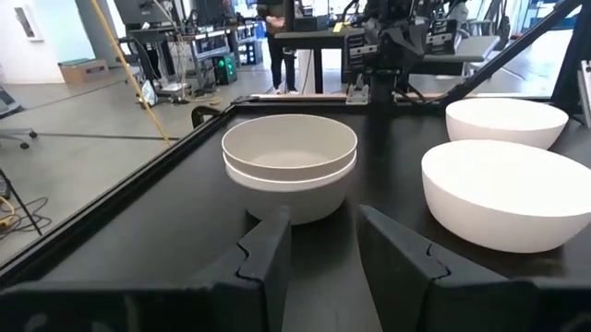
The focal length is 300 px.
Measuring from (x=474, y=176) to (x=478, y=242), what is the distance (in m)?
0.11

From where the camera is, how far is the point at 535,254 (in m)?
0.28

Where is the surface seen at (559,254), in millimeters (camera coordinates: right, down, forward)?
(249, 82, 282)

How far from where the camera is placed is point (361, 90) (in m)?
0.77

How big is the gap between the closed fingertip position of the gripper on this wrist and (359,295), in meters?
0.18

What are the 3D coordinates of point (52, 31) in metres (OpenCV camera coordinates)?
(-4.177, -2.332, 5.028)

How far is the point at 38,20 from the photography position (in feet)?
15.90

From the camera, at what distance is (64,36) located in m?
5.19

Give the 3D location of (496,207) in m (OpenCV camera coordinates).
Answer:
(0.172, 0.033, 0.256)

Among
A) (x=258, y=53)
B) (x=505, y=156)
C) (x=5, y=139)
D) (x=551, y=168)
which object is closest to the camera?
(x=551, y=168)

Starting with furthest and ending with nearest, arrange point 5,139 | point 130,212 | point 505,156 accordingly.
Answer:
1. point 5,139
2. point 130,212
3. point 505,156

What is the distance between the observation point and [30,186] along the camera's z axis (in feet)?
7.61

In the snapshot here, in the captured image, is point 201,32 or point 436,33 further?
point 201,32

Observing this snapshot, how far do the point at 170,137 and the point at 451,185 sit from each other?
10.215 ft

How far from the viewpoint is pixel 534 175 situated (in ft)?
1.12

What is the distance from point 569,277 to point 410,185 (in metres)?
0.19

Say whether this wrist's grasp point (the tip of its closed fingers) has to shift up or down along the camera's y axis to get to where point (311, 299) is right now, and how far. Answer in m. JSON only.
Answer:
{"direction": "down", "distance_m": 0.095}

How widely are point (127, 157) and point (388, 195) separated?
285.3cm

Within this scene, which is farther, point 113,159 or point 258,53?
point 258,53

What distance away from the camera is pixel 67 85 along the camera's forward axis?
5.47 metres

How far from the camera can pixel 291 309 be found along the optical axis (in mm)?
253

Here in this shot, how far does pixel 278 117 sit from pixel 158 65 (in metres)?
4.85

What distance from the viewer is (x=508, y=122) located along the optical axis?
1.582 ft

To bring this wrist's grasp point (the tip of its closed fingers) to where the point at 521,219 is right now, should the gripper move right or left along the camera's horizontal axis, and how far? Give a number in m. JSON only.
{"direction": "right", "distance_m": 0.177}

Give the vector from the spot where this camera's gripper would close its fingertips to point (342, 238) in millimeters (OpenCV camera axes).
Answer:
(38, 57, 215)

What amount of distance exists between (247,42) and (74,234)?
5707 millimetres

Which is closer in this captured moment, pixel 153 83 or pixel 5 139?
pixel 5 139
